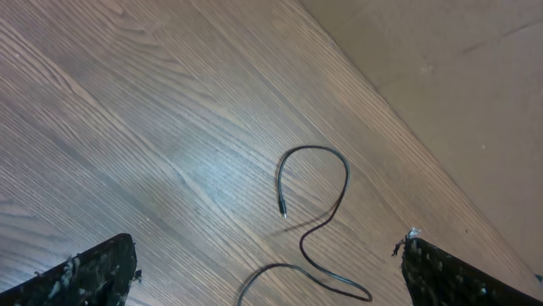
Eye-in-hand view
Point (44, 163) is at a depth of 36 centimetres.
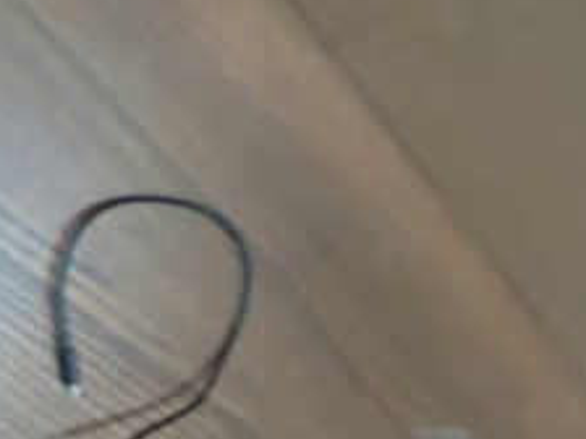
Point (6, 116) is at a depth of 49 centimetres.
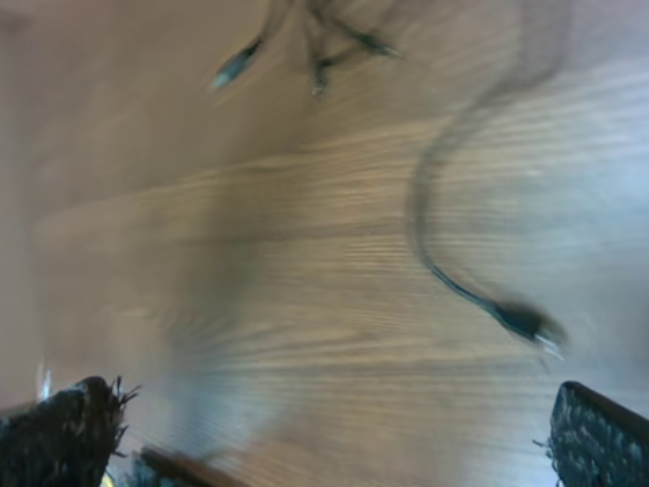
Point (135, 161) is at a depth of 61 centimetres.
